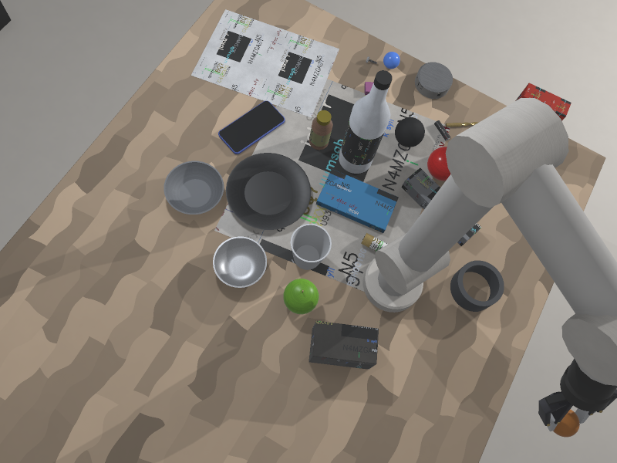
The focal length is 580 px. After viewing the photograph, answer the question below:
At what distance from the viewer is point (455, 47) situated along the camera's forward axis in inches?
92.17

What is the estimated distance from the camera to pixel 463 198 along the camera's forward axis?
724 mm

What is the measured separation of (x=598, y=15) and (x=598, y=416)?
1.677 metres

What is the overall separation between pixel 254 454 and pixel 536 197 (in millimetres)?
706

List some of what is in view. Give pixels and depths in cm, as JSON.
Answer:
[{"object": "bowl", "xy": [240, 261], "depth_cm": 118.1}, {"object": "plate", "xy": [268, 191], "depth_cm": 124.3}]

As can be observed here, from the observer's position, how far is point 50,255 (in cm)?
115.3

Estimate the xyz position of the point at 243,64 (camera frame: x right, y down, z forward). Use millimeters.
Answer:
(-154, -394, 1359)

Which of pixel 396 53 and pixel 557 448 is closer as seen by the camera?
pixel 396 53

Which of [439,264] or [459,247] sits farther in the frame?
[459,247]

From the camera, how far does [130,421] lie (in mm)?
1056

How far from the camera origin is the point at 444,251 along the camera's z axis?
896 mm

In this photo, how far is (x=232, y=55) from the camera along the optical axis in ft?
4.481

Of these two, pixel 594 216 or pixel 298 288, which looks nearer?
pixel 298 288

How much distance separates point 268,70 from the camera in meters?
1.359

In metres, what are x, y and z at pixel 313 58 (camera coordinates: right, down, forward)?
(0.012, -0.416, 1.384)

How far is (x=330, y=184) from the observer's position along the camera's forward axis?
48.99 inches

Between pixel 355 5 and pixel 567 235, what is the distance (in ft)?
6.475

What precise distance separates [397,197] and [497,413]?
480 millimetres
